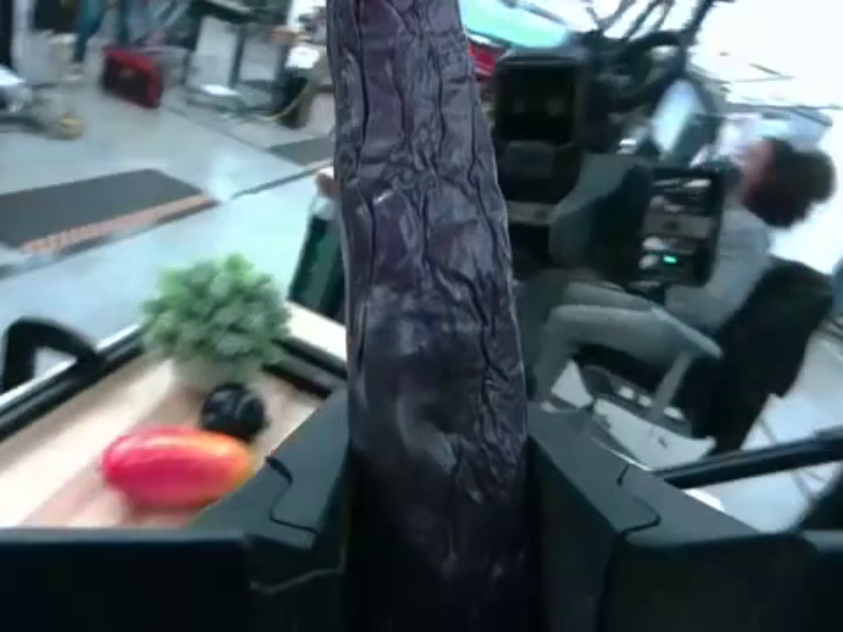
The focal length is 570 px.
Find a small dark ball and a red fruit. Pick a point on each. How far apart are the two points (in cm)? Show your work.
Small dark ball: at (232, 413), depth ≈ 52.6 cm
Red fruit: at (174, 466), depth ≈ 44.2 cm
Gap in the image plane ≈ 3.6 cm
Depth gap = 52.6 - 44.2 = 8.4 cm
Straight-line distance = √(gap in the image plane² + depth gap²) = √(3.6² + 8.4²) = 9.1 cm
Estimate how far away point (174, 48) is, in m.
5.185
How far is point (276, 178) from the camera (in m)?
4.408
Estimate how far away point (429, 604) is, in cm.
8.0
